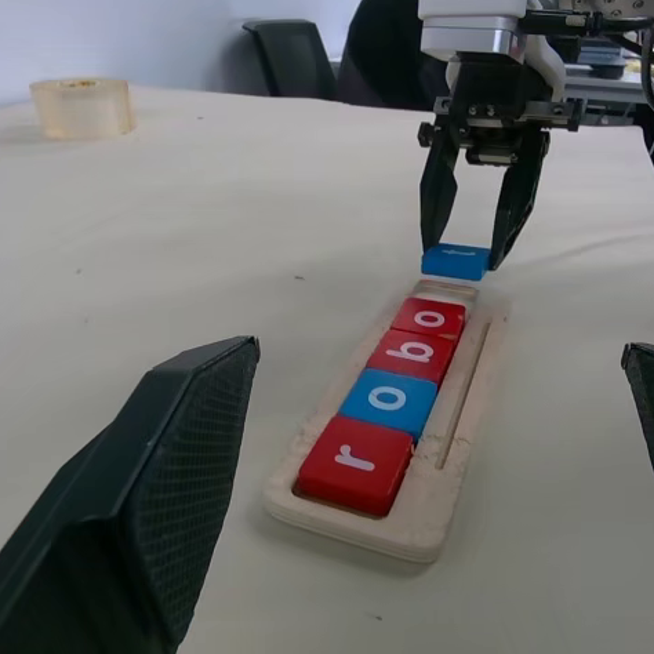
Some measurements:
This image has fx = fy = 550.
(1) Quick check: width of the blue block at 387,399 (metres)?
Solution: To fit around the blue block at 387,399, the fingers should spread 0.030m.
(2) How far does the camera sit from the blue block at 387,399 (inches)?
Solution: The blue block at 387,399 has a depth from the camera of 7.7in.
